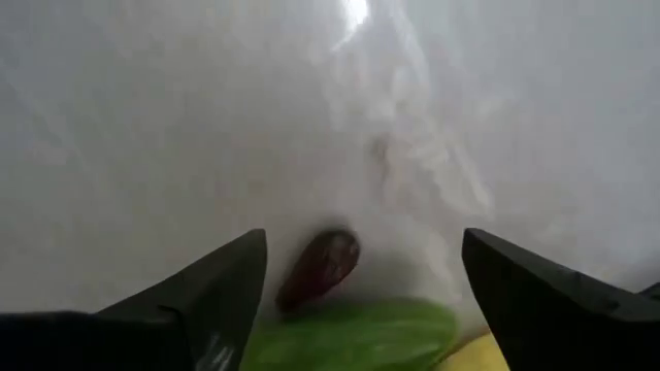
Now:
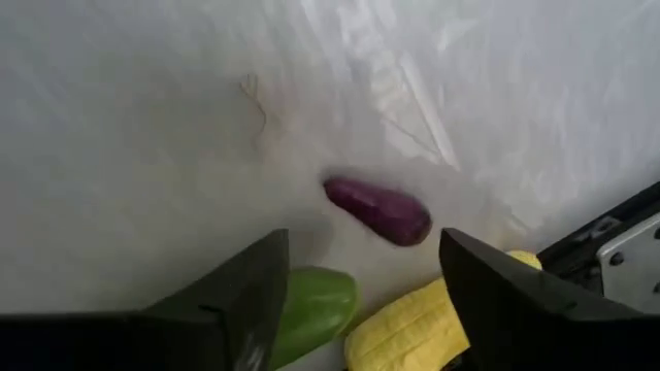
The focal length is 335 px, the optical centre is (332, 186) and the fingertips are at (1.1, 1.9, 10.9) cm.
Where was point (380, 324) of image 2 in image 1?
[470, 356]
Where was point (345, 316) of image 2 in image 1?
[444, 344]
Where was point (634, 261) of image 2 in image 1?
out of view
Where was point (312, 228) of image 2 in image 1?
[398, 263]
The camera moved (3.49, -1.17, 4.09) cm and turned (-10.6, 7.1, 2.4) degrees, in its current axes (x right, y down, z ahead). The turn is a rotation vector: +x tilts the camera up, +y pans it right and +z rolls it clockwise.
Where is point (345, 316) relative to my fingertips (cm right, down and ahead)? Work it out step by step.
In image 1: (444, 344)
Lens distortion: small
Without the rotation = (444, 344) rotated by (10.6, -7.1, -2.4) degrees = (399, 266)
Shift in x = 399 - 345 = 54 px
Pixels from centre = 399 - 332 = 67 px
Depth = (focal length · move right - pixels from centre · move ahead) / shift = (335 · 3.49 - 67 · 4.09) / 54 = (1169.15 - 274.03) / 54 = 895.12 / 54 = 16.6 cm
Right of the camera = (x - centre x) · depth / focal length = (345 - 332) · 16.6 / 335 = 0.6 cm
Down from the camera = (y - centre y) · depth / focal length = (316 - 186) · 16.6 / 335 = 6.4 cm
Offset = (right, down, depth) - fingertips = (0.6, 6.4, 16.6) - (1.1, 1.9, 10.9) = (-0.5, 4.5, 5.7) cm
Between the fingers? no
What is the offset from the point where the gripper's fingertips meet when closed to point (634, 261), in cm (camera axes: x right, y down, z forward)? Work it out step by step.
In image 1: out of view, so can't triangulate
Estimated depth ≈ 21.5 cm
Right of the camera ≈ 19.7 cm
Down from the camera ≈ 4.9 cm
Offset = (right, down, depth) - fingertips = (19.7, 4.9, 21.5) - (1.1, 1.9, 10.9) = (18.6, 3.0, 10.6) cm
Between the fingers? no
